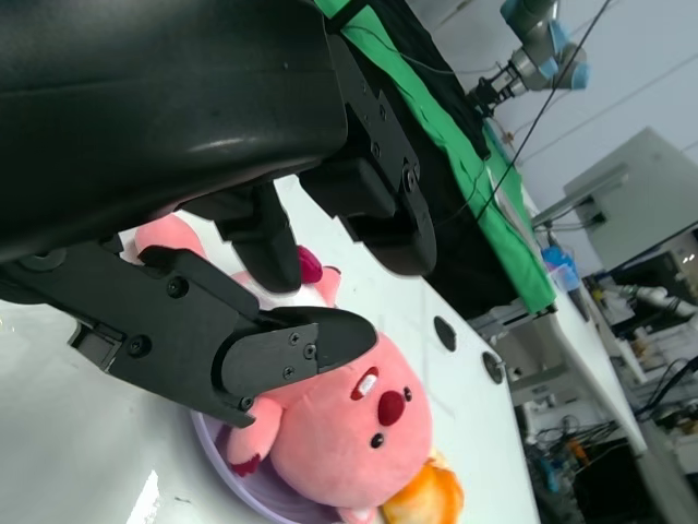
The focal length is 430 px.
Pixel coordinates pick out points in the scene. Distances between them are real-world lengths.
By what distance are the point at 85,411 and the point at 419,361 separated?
0.392 meters

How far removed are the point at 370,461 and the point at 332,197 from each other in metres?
0.186

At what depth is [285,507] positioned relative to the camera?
0.912 feet

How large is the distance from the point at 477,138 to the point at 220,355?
1.148 m

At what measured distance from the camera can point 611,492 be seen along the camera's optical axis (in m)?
2.296

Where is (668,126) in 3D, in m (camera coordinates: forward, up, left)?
(1.808, 0.575, -1.322)

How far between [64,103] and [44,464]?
22.1 cm

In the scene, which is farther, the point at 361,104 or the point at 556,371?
the point at 556,371

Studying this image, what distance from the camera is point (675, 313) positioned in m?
2.559

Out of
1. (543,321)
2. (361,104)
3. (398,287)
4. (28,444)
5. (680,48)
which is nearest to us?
(361,104)

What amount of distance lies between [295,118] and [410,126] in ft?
2.557

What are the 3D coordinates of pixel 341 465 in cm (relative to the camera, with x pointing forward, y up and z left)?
(25.2, -11.9, 0.8)

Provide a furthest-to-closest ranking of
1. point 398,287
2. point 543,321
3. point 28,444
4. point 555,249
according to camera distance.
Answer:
point 555,249, point 543,321, point 398,287, point 28,444

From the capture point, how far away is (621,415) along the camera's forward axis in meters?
1.243

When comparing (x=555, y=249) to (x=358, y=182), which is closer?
(x=358, y=182)

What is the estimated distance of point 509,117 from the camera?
1.762 m

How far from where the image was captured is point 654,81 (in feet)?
5.708

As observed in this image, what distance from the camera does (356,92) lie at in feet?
0.371

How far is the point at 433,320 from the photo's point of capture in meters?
0.643

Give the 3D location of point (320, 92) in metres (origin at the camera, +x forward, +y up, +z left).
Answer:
(0.084, 0.033, 0.007)

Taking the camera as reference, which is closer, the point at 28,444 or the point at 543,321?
the point at 28,444

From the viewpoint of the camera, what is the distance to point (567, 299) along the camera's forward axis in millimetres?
1382

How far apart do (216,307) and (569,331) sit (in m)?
1.231
